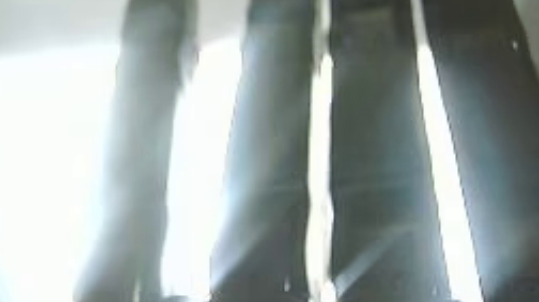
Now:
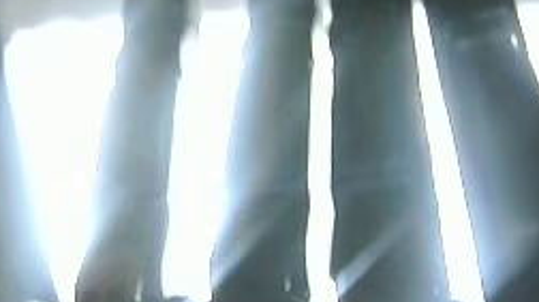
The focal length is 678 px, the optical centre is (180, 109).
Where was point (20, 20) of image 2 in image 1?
out of view
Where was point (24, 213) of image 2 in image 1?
out of view
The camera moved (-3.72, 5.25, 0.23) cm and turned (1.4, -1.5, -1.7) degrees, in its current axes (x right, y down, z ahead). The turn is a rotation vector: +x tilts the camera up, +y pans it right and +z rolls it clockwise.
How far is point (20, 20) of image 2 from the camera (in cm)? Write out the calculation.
Same point in image 1: out of view, so can't triangulate
Depth by eye ≈ 74.0 cm
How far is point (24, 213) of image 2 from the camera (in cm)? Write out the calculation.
Same point in image 1: out of view, so can't triangulate
Depth by eye ≈ 83.0 cm
